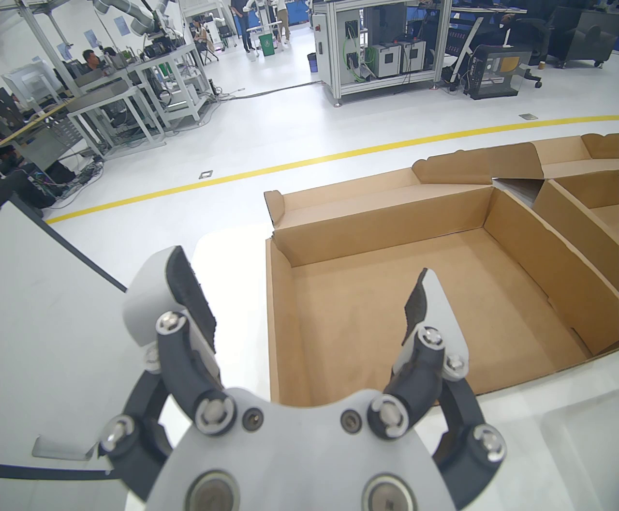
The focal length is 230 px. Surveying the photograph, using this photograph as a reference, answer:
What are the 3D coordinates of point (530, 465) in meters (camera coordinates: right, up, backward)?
(0.194, -0.174, -0.168)

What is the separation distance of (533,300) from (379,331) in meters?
0.18

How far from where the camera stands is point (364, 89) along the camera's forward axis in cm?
262.8

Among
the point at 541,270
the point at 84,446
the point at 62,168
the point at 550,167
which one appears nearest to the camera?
the point at 541,270

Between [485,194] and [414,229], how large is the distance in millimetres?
102

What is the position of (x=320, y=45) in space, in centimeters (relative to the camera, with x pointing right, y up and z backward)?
(21.2, 243.8, -253.1)

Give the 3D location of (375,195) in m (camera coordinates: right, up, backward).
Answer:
(0.139, 0.120, -0.437)

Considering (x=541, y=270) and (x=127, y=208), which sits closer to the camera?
(x=541, y=270)

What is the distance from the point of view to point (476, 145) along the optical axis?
5.785 ft

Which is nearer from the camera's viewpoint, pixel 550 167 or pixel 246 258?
pixel 246 258

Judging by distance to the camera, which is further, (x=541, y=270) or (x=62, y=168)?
(x=62, y=168)

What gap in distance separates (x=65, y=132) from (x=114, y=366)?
4.10 m

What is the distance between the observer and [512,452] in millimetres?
177

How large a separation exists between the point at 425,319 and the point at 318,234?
245mm

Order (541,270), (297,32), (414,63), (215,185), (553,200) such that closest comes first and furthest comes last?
(541,270), (553,200), (215,185), (414,63), (297,32)

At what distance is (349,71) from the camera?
2533 mm

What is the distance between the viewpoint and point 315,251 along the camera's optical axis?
338mm

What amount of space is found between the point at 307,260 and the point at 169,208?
6.539ft

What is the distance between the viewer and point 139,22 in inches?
92.25

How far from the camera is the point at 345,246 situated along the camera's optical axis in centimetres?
33.7

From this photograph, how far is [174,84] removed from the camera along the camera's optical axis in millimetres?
3147

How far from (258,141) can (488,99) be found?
2.48 metres

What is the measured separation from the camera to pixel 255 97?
11.742 feet
